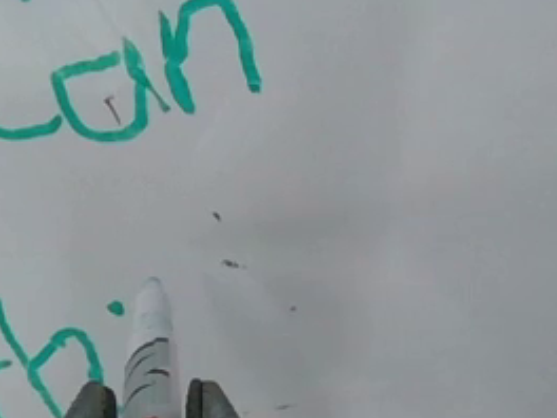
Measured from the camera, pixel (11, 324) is 248 millimetres away.
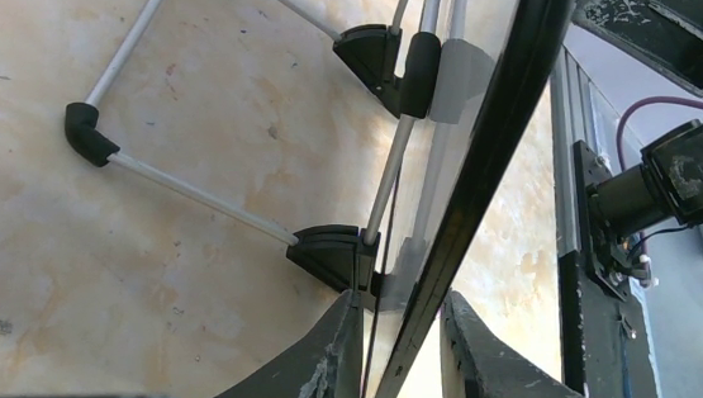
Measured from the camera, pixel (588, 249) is 489 millimetres away.
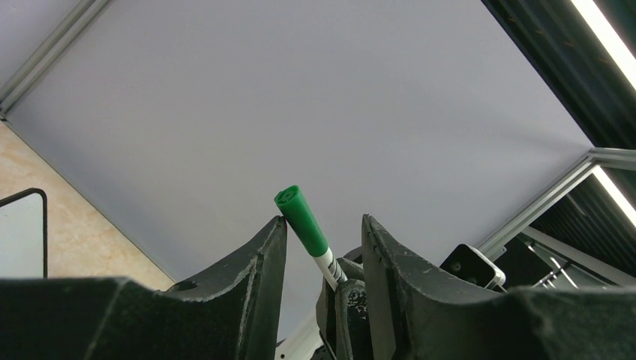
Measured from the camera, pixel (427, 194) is 785 millimetres away.
